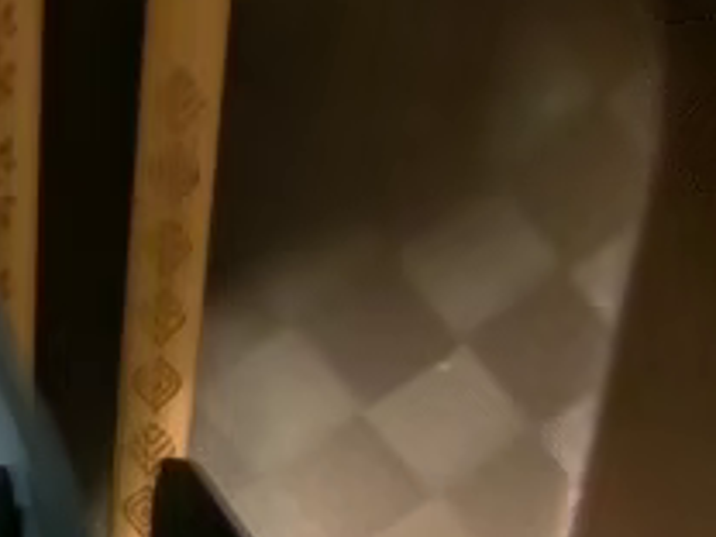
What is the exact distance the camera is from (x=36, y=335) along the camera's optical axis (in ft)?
0.373

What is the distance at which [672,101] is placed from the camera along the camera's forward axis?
0.387 feet

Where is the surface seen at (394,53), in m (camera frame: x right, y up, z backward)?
(0.003, 0.021, -0.112)

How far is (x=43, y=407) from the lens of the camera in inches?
4.57

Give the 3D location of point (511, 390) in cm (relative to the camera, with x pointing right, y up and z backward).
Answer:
(1.5, -1.2, -12.6)

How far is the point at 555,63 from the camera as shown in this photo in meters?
0.115

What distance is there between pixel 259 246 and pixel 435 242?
0.018 meters

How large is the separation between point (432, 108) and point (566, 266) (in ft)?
0.071

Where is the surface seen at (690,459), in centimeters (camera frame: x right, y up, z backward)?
(3.3, -1.9, -13.0)

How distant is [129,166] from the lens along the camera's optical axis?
11.0 cm

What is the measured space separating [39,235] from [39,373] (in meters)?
0.015

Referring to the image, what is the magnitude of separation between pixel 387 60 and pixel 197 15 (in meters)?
0.020

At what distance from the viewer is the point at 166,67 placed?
0.102m

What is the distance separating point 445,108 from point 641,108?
1.9 centimetres

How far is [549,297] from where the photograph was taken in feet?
0.404

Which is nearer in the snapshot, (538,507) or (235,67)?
(235,67)

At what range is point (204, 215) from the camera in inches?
4.28

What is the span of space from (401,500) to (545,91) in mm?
46

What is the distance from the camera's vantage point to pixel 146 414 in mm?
114
